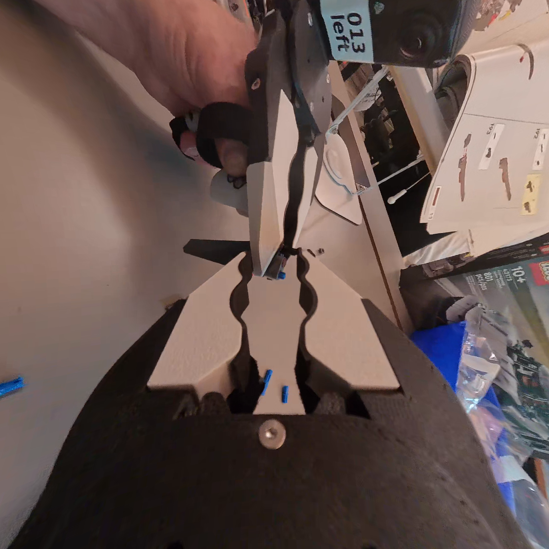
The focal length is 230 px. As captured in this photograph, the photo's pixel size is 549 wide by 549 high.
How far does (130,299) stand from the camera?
6.55 inches

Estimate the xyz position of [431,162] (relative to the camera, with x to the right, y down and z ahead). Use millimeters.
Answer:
(228, -162, 335)

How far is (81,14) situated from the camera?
15.3cm

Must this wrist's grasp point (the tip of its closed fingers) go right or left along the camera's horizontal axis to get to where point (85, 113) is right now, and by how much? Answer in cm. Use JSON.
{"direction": "left", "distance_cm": 14.7}

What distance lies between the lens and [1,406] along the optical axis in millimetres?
115

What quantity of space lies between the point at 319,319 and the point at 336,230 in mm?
351

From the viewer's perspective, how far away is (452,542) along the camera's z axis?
3.7 centimetres

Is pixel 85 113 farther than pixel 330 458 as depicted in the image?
Yes

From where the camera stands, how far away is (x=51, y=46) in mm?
175

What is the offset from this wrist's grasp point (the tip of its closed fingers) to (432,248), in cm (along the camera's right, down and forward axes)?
(60.0, -8.4, 72.4)

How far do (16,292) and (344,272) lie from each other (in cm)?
37.1

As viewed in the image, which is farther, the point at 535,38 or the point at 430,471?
the point at 535,38

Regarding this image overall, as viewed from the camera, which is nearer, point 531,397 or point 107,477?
point 107,477

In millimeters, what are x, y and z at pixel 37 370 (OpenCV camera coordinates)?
(-130, 53, 126)

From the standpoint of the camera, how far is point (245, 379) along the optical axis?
0.207m

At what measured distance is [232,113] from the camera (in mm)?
129

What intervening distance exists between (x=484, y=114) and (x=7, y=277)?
0.477m

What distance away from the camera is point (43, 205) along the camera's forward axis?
0.147 meters

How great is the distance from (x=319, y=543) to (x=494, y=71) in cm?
43.0

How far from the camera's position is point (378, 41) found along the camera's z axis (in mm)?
138

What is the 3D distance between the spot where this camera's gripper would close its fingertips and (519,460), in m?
0.547

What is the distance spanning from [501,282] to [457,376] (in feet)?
0.782

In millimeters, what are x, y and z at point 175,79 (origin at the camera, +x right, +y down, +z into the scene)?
(-65, -129, 152)

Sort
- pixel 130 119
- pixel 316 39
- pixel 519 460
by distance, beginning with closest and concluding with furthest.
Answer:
pixel 316 39 → pixel 130 119 → pixel 519 460

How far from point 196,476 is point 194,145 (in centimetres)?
18.4

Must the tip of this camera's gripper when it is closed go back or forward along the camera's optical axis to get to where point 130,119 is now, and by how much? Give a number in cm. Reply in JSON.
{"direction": "forward", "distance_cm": 5.0}

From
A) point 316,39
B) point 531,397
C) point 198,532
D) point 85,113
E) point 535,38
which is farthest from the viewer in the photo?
point 531,397
